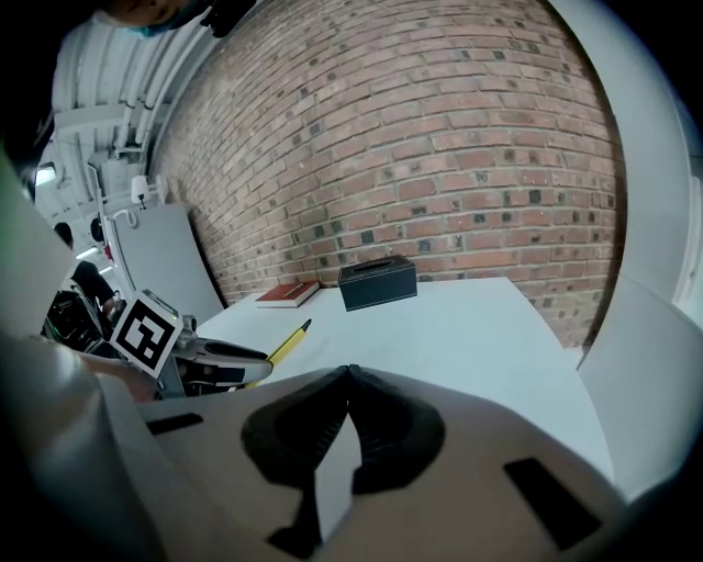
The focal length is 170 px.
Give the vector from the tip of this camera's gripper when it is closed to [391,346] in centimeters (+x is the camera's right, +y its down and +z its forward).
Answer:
(8.2, 6.6, 19.1)

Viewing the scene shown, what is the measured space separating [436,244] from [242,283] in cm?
104.1

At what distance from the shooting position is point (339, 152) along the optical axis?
17.30 inches

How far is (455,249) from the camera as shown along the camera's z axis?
445 mm

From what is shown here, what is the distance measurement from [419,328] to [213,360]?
0.34 metres

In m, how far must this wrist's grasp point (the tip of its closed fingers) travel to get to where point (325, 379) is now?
0.02

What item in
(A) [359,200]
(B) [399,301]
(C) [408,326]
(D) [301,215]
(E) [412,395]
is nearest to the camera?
(E) [412,395]

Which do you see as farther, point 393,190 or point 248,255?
point 248,255

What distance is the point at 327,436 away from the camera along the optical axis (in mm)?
78

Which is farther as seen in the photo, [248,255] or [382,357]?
[248,255]

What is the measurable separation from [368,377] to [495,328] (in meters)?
0.30

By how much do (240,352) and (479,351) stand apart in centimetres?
37.5

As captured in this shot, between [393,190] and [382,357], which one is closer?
[382,357]

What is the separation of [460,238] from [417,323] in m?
0.29

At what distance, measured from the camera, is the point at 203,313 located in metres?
0.90

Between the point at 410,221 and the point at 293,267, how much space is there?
502 mm

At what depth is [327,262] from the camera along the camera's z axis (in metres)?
0.63

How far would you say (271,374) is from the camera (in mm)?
298

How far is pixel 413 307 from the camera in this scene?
15.45 inches

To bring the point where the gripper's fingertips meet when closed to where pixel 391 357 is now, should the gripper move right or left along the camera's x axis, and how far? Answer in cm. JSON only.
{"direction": "right", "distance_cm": 7.7}

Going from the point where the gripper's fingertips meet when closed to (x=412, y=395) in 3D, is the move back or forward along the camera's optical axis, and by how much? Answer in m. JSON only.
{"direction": "back", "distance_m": 0.039}

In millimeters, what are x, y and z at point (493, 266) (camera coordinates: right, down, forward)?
(431, -52, 415)

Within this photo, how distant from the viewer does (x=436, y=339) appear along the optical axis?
0.916ft

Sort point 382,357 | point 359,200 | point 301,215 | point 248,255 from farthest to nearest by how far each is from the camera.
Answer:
1. point 248,255
2. point 301,215
3. point 359,200
4. point 382,357

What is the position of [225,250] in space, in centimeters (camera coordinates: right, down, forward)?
(-76.4, -19.6, 85.8)

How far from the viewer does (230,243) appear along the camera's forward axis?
810mm

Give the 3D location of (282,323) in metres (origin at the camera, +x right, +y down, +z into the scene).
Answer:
(-0.213, 0.124, 0.485)
